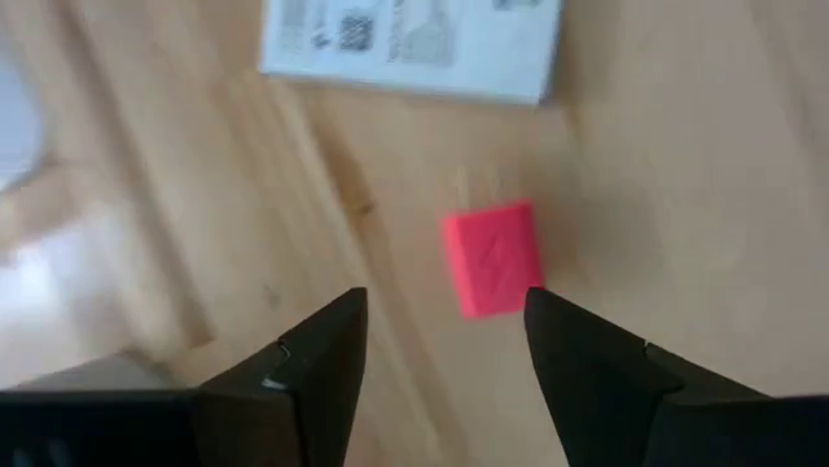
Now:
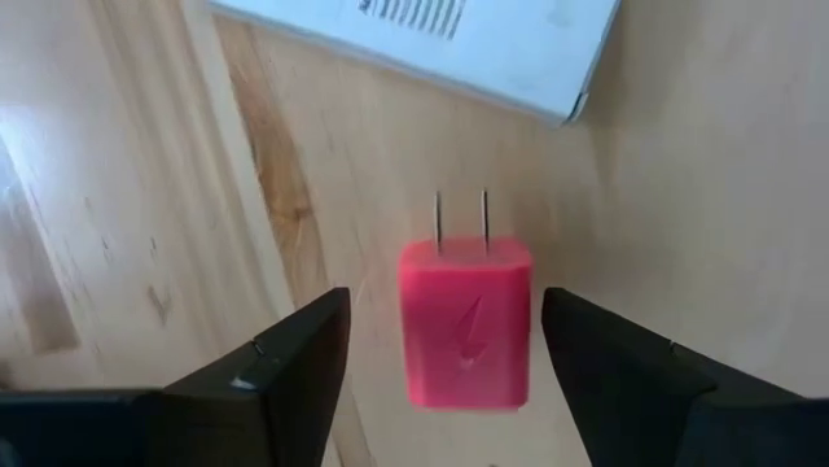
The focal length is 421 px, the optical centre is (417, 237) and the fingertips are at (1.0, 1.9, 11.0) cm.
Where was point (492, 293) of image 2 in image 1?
[507, 226]
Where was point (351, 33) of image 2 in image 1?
[381, 75]
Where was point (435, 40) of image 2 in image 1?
[439, 67]
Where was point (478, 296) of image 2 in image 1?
[497, 231]
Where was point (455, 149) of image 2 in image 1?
[469, 141]
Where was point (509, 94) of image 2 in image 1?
[495, 91]
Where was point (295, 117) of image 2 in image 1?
[354, 142]
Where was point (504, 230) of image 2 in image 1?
[515, 193]
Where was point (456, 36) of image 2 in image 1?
[452, 62]
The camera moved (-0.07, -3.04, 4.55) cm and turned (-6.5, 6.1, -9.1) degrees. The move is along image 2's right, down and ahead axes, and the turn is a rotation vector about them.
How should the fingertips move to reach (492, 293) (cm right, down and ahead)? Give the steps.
Match in image 1: (507, 226)
Lens distortion: small
Corrected for the turn = (507, 226) rotated by (6.5, -6.1, 9.1) degrees = (466, 189)
Disparity in y = 189 − 293 = -104 px
Pixels from centre = 189 − 237 = -48 px
Depth = (focal length × move down − pixels from centre × move ahead) ÷ disparity = (421 × (-3.04) − (-48) × 4.55) ÷ (-104) = (-1279.84 − (-218.4)) ÷ (-104) = -1061.44 ÷ (-104) = 10.2 cm
Right of the camera = (x − centre x) × depth ÷ focal length = (492 − 417) × 10.2 ÷ 421 = 1.8 cm
Down from the camera = (y − centre y) × depth ÷ focal length = (293 − 237) × 10.2 ÷ 421 = 1.4 cm
Offset = (right, down, depth) − fingertips = (1.8, 1.4, 10.2) − (1.0, 1.9, 11.0) = (0.8, -0.5, -0.8) cm
Between the fingers? yes
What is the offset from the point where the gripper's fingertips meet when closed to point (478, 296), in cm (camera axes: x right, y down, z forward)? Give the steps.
Match in image 1: (497, 231)
Lens distortion: small
Corrected for the turn = (497, 231) rotated by (6.5, -6.1, 9.1) degrees = (456, 193)
Disparity in y = 193 − 296 = -103 px
Pixels from centre = 193 − 237 = -44 px
Depth = (focal length × move down − pixels from centre × move ahead) ÷ disparity = (421 × (-3.04) − (-44) × 4.55) ÷ (-103) = (-1279.84 − (-200.2)) ÷ (-103) = -1079.64 ÷ (-103) = 10.5 cm
Right of the camera = (x − centre x) × depth ÷ focal length = (478 − 417) × 10.5 ÷ 421 = 1.5 cm
Down from the camera = (y − centre y) × depth ÷ focal length = (296 − 237) × 10.5 ÷ 421 = 1.5 cm
Offset = (right, down, depth) − fingertips = (1.5, 1.5, 10.5) − (1.0, 1.9, 11.0) = (0.5, -0.4, -0.5) cm
Between the fingers? yes
